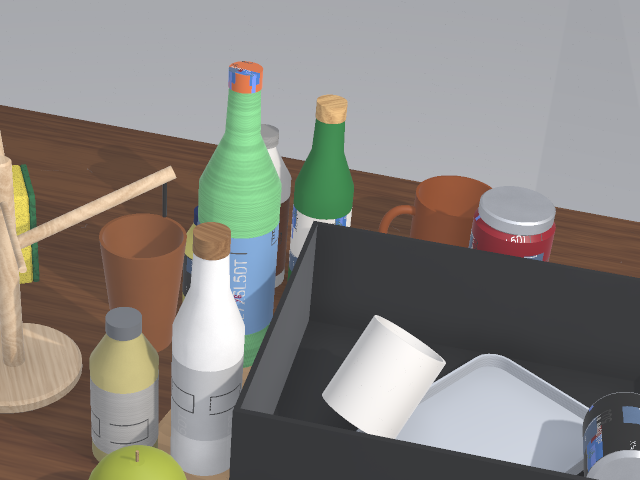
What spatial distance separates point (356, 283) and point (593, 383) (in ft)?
0.836

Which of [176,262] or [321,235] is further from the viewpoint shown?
[321,235]

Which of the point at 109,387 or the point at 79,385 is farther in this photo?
the point at 79,385

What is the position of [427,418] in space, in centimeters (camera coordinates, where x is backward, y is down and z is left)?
(-112.3, 16.7, -10.0)

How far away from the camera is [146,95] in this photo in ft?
10.615

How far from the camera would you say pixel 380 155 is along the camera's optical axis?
3.048m

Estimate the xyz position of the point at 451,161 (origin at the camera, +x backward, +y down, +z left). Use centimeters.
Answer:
(-305.0, -19.9, -33.3)

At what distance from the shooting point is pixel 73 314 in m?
1.227

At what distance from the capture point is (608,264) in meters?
1.388

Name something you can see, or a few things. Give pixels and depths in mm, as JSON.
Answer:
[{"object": "bottle", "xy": [123, 385], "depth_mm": 994}, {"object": "cup", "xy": [145, 275], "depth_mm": 1055}]

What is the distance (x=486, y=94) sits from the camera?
11.187 ft

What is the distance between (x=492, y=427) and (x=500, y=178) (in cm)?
192.5

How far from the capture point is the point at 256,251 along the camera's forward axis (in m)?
1.106

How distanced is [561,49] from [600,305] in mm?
2696

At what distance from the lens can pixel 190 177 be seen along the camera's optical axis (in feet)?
4.868

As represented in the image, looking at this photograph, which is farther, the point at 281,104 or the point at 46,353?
the point at 281,104

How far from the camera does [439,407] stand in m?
1.138

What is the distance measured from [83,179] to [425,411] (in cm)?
55.8
